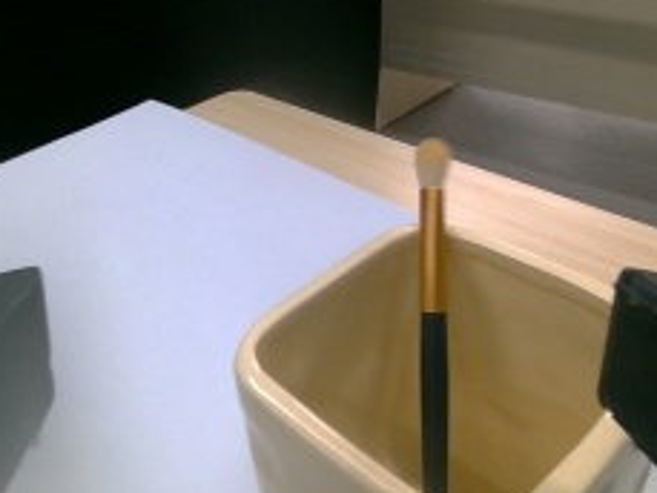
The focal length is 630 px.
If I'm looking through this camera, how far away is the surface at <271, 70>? 1175 millimeters
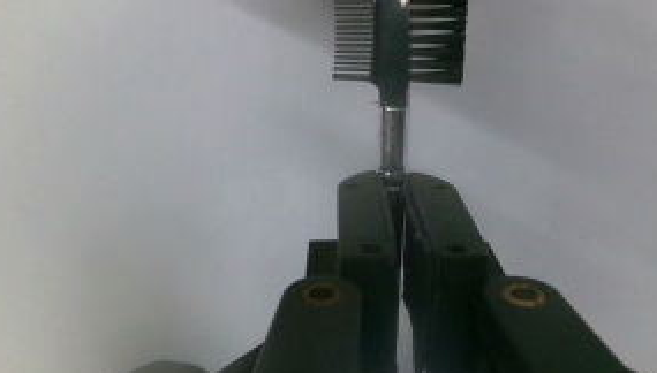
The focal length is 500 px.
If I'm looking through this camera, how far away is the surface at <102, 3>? 207 millimeters
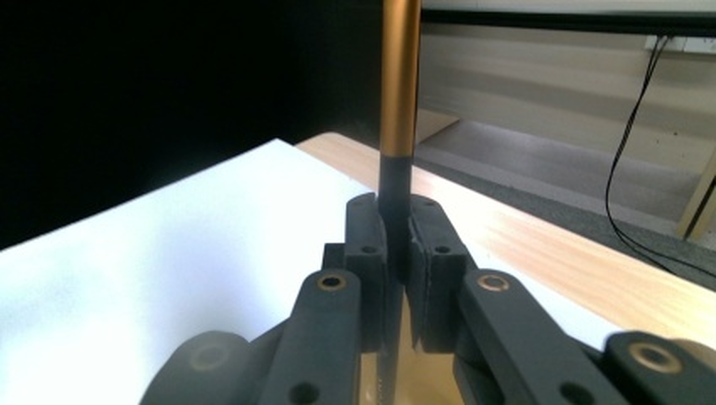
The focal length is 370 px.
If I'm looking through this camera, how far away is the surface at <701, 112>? 1005 millimeters
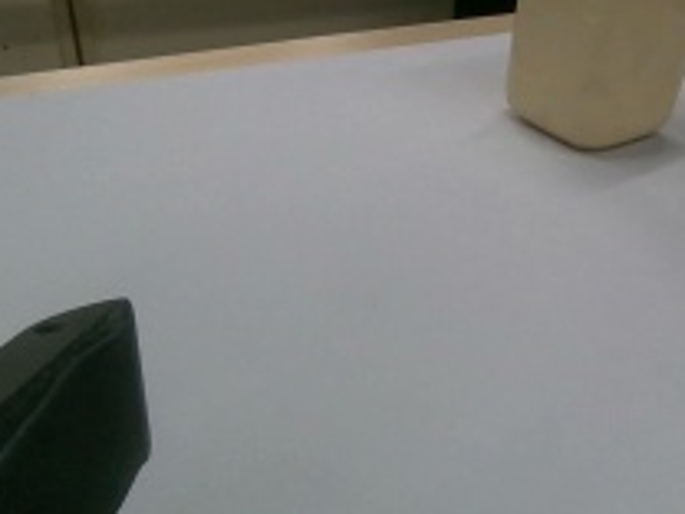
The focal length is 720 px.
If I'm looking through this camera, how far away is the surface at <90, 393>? 76 millimeters
